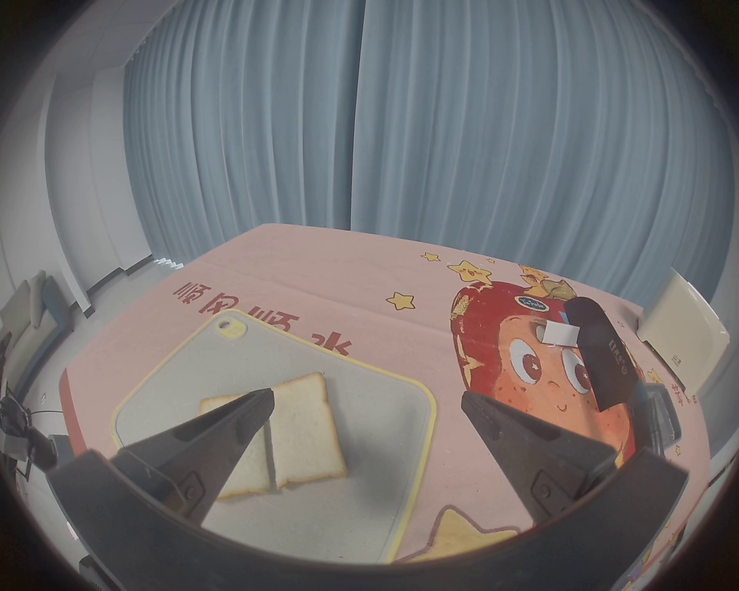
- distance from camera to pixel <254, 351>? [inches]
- Somewhere near 6.9in.
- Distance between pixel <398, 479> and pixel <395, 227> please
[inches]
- My estimate is 36.3in.
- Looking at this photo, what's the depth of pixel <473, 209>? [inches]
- Close to 29.9in.
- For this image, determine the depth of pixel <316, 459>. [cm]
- Around 10.3cm.
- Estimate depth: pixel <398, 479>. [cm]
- Roughly 10.0cm from the viewpoint.
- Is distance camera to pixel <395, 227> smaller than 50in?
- Yes.
